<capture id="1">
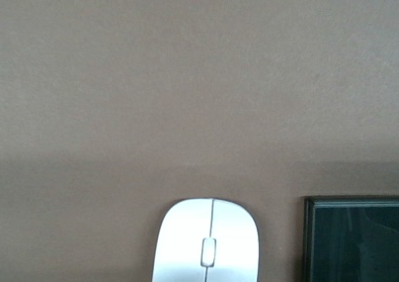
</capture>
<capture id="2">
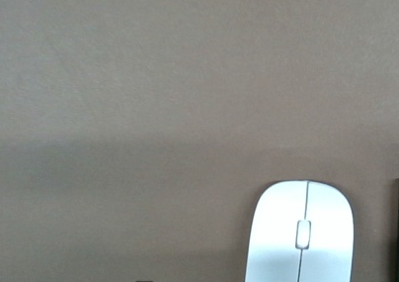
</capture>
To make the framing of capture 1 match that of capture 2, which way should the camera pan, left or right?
left
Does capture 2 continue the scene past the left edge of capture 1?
yes
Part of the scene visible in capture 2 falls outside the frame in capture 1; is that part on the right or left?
left
